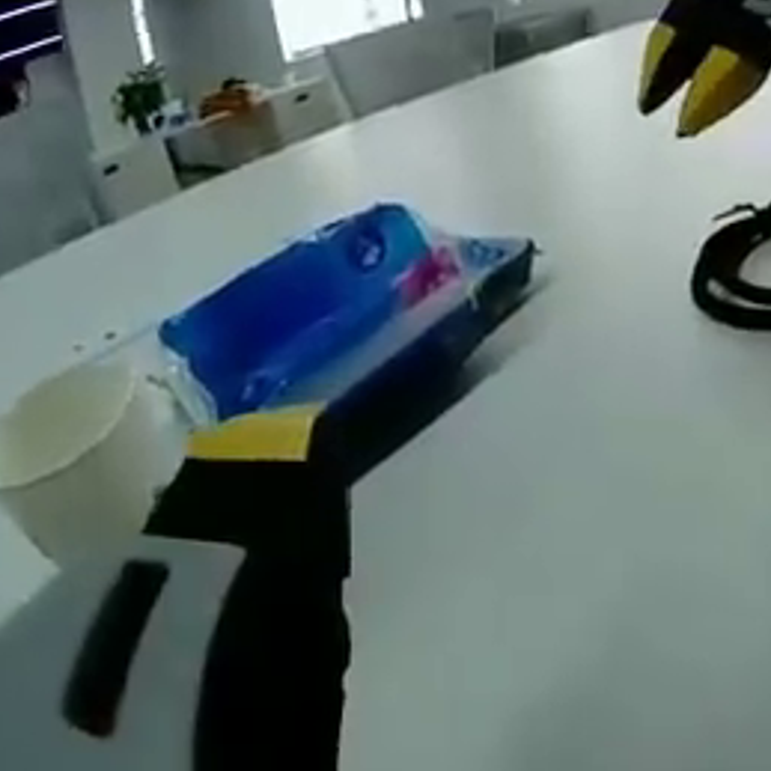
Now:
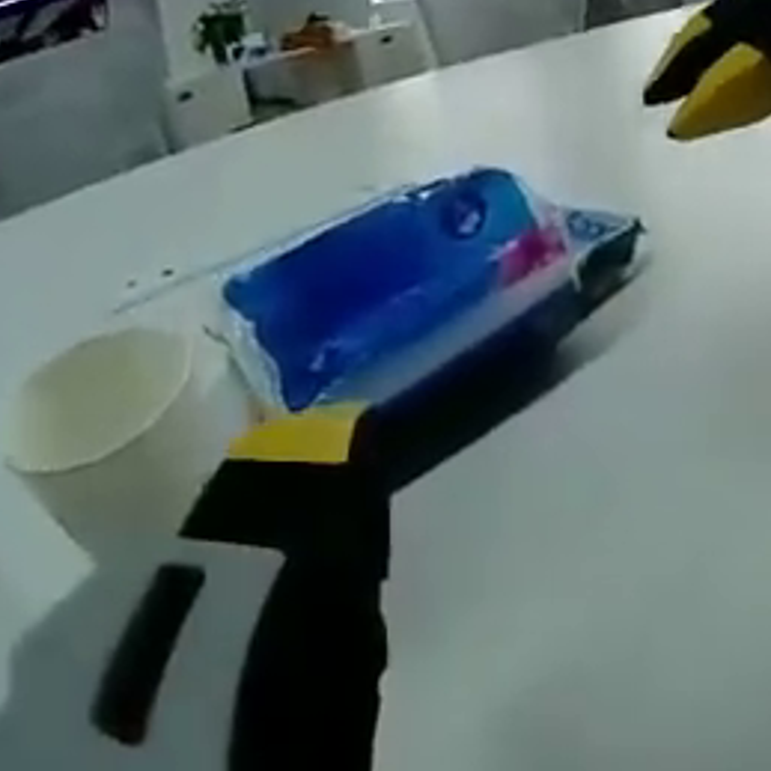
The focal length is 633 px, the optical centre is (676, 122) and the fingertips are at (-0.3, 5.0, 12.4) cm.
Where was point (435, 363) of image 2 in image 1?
[350, 383]
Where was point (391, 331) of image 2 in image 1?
[309, 357]
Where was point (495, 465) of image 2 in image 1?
[418, 474]
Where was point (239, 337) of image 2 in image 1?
[176, 374]
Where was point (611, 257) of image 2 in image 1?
[510, 278]
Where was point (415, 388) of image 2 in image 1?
[335, 405]
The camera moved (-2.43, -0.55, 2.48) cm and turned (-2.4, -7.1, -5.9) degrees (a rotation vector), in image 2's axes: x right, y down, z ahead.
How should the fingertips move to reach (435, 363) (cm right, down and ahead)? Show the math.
Match in image 1: (350, 383)
Lens distortion: too large to triangulate
Estimated depth ≈ 20.4 cm
Right of the camera ≈ -8.6 cm
Down from the camera ≈ 8.7 cm
Offset = (right, down, depth) − fingertips = (-8.6, 8.7, 20.4) − (-0.3, 5.0, 12.4) = (-8.3, 3.7, 8.0) cm
Between the fingers? no
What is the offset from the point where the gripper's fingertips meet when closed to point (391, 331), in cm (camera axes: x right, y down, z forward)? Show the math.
Match in image 1: (309, 357)
Lens distortion: too large to triangulate
Estimated depth ≈ 20.1 cm
Right of the camera ≈ -10.2 cm
Down from the camera ≈ 7.5 cm
Offset = (right, down, depth) − fingertips = (-10.2, 7.5, 20.1) − (-0.3, 5.0, 12.4) = (-9.9, 2.5, 7.7) cm
Between the fingers? no
